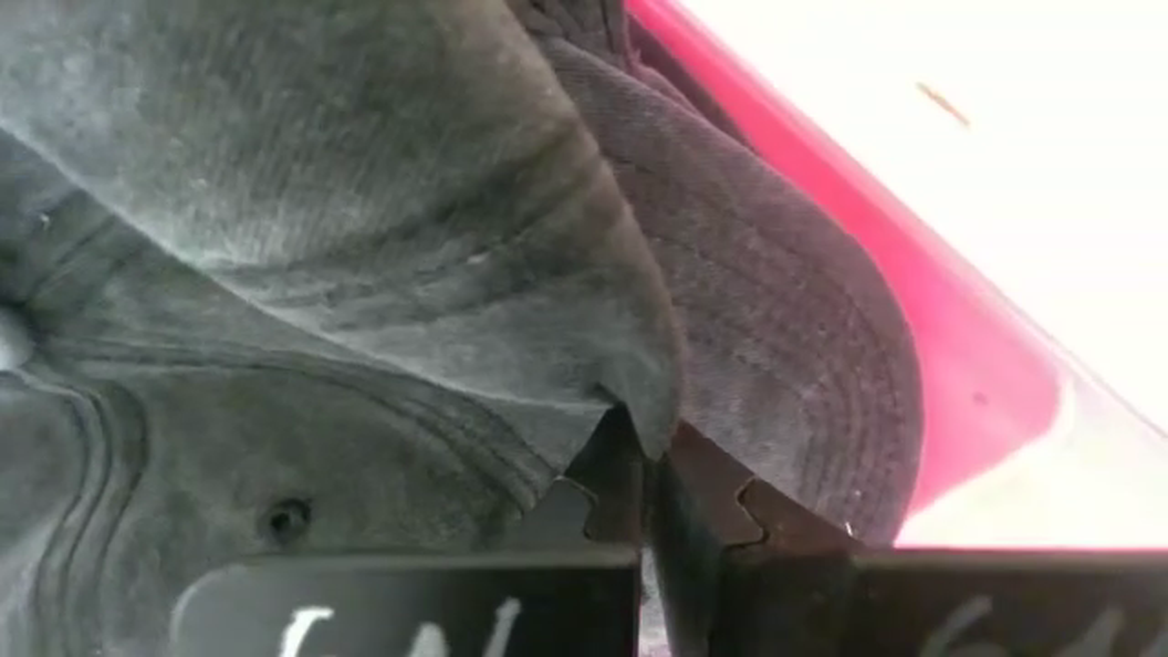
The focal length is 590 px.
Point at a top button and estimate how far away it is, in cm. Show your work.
Location: (19, 345)
Endpoints: (17, 314), (17, 367)
Size in pixels = 367 - 314 = 53 px
Physical size ≈ 1.1 cm
Distance from the camera = focal length * physical size / size in pixels = 590 * 1.1 / 53 = 12.2 cm
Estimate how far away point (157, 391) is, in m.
0.127
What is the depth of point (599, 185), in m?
0.090
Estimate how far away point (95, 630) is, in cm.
12.1
